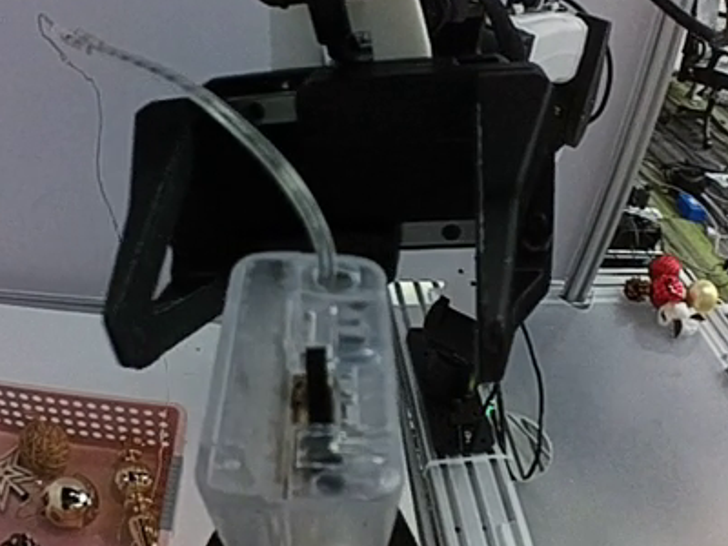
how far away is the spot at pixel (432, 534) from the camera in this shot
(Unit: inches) About 23.6 inches
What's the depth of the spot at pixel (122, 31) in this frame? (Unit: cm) About 60.0 centimetres
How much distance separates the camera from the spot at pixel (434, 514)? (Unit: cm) About 61.7 centimetres
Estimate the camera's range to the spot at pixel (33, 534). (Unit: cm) About 51.3 centimetres
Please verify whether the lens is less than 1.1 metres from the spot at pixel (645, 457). Yes
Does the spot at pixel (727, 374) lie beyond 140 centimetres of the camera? No
